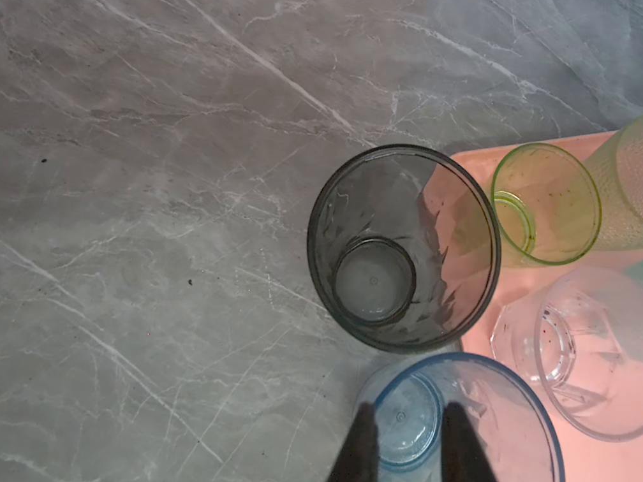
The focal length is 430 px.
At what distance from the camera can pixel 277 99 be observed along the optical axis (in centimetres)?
34.2

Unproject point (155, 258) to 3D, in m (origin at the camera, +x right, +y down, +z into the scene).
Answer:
(-0.106, 0.008, 0.321)

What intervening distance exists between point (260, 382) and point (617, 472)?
0.834 ft

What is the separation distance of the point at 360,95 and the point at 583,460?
0.991 ft

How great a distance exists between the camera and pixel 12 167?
0.334 metres

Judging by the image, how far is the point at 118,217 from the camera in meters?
0.326

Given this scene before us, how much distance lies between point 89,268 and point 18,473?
0.357 ft

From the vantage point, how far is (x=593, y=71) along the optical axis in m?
0.346

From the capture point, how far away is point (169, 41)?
0.352m

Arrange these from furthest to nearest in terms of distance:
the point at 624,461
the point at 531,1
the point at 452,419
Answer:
the point at 531,1
the point at 624,461
the point at 452,419

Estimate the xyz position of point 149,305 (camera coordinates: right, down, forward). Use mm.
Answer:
(-106, 36, 315)

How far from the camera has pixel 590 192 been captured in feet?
0.794

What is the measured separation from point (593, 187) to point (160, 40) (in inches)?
13.12

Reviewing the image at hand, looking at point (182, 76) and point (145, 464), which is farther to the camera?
point (182, 76)

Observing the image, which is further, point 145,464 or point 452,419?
point 145,464

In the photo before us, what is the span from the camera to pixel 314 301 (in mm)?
314

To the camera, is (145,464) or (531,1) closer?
(145,464)

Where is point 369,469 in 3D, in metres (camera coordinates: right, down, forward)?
(0.009, 0.037, 0.080)

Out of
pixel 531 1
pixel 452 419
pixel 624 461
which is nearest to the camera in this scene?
pixel 452 419

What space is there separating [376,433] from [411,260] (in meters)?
0.229

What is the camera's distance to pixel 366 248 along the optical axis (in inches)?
12.47

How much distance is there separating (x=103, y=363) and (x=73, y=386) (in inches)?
0.71

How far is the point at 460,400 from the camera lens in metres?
0.173
